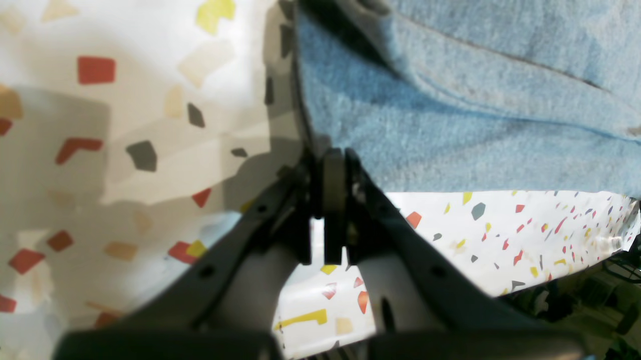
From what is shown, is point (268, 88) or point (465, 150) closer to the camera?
point (268, 88)

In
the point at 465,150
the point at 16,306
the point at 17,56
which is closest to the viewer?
the point at 17,56

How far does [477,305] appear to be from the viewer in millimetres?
55

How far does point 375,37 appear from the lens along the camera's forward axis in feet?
0.346

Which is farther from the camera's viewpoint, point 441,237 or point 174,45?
point 441,237

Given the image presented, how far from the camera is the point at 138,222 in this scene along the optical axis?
0.095 meters

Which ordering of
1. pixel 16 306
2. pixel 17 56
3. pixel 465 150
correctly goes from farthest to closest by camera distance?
1. pixel 465 150
2. pixel 16 306
3. pixel 17 56

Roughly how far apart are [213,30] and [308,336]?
0.469 ft

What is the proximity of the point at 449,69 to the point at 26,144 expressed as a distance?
0.539 ft

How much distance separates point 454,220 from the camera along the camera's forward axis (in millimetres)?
187

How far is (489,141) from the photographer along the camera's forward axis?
0.561 feet

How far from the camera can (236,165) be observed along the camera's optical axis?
0.338ft

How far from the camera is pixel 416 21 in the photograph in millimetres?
120

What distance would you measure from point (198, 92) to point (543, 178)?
0.253 m

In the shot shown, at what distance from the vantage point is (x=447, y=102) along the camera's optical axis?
141 millimetres

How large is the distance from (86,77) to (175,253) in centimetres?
6.5

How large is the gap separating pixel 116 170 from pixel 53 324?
2.38 inches

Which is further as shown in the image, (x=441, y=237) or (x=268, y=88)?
(x=441, y=237)

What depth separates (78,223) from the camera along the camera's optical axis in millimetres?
87

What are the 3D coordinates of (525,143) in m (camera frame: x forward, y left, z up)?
(0.189, -0.139, 0.028)

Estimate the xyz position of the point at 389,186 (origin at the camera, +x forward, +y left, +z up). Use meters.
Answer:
(0.147, -0.034, -0.002)

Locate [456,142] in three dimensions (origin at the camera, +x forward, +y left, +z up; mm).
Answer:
(157, -75, 23)

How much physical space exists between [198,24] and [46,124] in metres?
0.050
